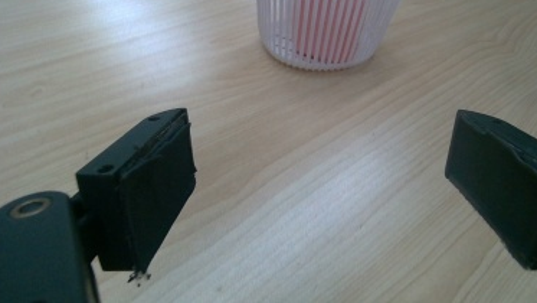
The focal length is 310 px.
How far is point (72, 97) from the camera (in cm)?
26.1
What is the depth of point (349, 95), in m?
0.292
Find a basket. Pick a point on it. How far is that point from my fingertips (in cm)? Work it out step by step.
Where the fingertips would meet: pixel (328, 135), depth ~ 11.2 cm
Basket: pixel (331, 39), depth ~ 27.5 cm
Ahead = object depth - fingertip depth = 27.5 - 11.2 = 16.3 cm
Right of the fingertips ~ 1.7 cm
Down from the fingertips ~ -8.1 cm
Distance = sqrt(ahead**2 + right**2 + down**2) = sqrt(16.3**2 + 1.7**2 + (-8.1)**2) = 18.3 cm
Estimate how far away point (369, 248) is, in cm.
20.0
